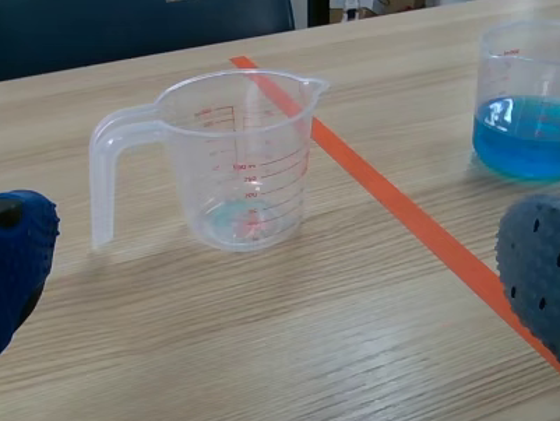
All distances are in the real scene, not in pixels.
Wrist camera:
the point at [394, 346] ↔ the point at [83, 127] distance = 14.4 inches.
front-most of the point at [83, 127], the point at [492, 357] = The point at [492, 357].
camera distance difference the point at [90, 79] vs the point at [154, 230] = 10.2 inches.
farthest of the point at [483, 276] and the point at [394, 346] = The point at [483, 276].
